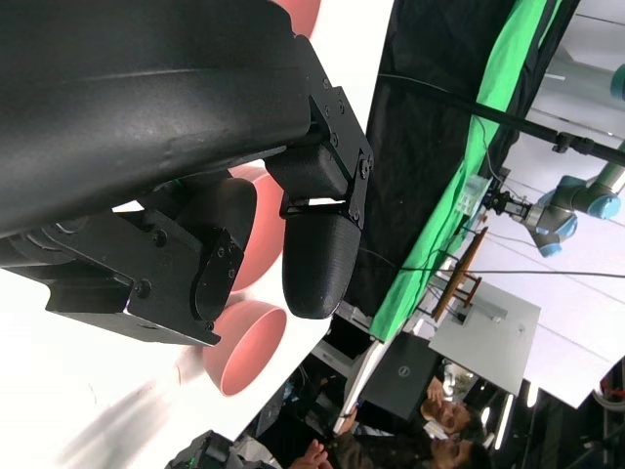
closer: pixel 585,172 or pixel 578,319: Pixel 585,172.
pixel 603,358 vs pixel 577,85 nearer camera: Pixel 577,85.
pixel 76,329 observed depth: 0.29 m.
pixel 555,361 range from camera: 1.96 m.
